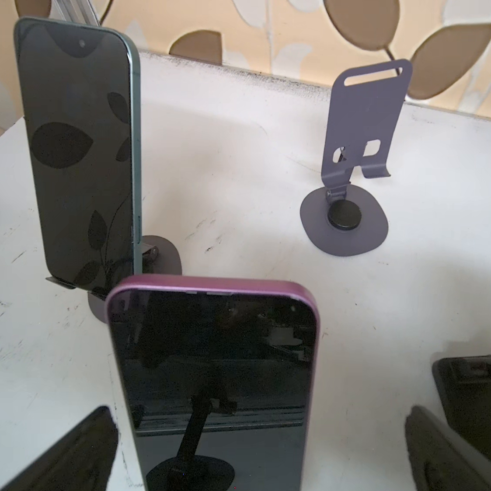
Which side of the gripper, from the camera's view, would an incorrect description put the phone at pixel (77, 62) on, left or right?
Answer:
right
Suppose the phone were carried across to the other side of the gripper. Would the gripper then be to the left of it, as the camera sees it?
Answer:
yes
